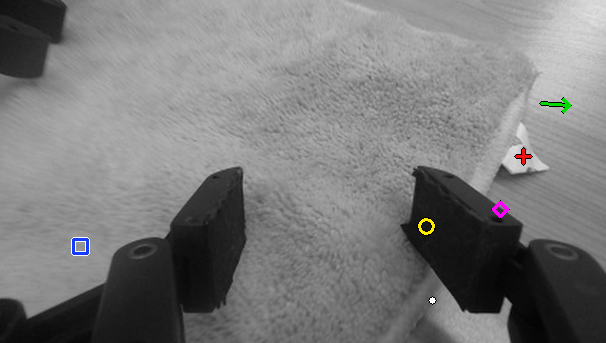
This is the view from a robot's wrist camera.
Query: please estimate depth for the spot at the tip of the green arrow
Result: approximately 13.4 cm
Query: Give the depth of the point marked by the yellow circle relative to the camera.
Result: approximately 8.4 cm
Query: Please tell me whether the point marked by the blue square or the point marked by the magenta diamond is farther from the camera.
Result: the point marked by the blue square
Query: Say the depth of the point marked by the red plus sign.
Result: approximately 12.0 cm
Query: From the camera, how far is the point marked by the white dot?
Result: approximately 8.4 cm
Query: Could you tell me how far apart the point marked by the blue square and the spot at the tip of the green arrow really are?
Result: approximately 19.6 cm
